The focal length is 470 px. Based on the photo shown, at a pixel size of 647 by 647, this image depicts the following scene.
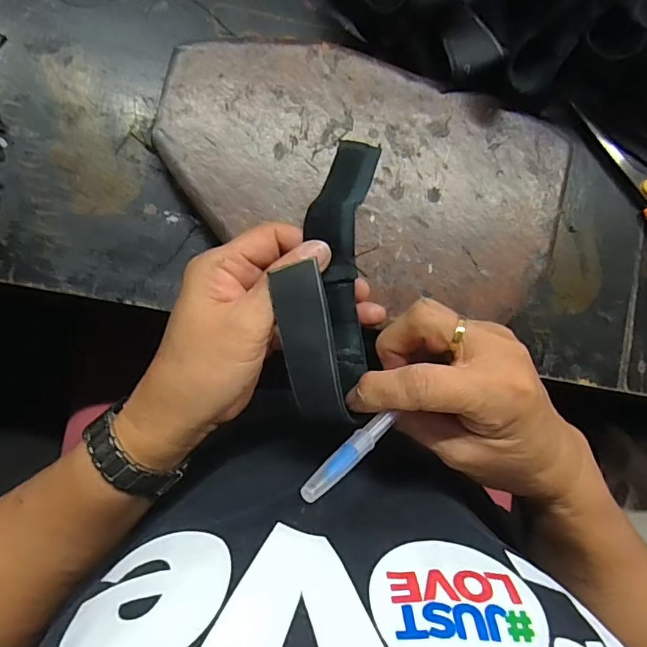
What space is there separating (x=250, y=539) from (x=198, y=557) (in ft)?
0.071

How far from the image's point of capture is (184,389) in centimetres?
21.9

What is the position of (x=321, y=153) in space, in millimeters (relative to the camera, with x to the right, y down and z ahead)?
(-1, -108, 300)

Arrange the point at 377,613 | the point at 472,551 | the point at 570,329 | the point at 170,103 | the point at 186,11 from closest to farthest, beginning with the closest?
the point at 377,613 → the point at 472,551 → the point at 170,103 → the point at 186,11 → the point at 570,329

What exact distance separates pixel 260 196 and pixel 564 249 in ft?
0.753

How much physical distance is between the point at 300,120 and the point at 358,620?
272 millimetres

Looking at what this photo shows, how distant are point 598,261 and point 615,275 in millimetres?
19

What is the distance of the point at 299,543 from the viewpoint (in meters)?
0.206

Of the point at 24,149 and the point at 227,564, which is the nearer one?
the point at 227,564

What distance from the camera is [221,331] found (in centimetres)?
22.2

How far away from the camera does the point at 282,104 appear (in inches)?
11.72

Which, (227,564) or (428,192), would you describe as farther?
(428,192)

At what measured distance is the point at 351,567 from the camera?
7.96 inches

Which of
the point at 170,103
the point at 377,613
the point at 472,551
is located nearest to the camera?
the point at 377,613

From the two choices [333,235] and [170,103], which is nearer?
[333,235]

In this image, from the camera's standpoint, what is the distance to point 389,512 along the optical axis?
235mm

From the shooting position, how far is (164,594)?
0.573 feet

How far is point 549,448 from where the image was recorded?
0.227 meters

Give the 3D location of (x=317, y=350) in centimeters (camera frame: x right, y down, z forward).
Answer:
(-0.3, 1.3, 22.6)

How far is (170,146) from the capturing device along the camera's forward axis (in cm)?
28.2

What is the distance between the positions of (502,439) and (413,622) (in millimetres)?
86

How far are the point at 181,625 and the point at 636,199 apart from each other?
40.2 cm

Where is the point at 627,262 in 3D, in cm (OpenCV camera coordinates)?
(23.4, -4.7, 36.2)
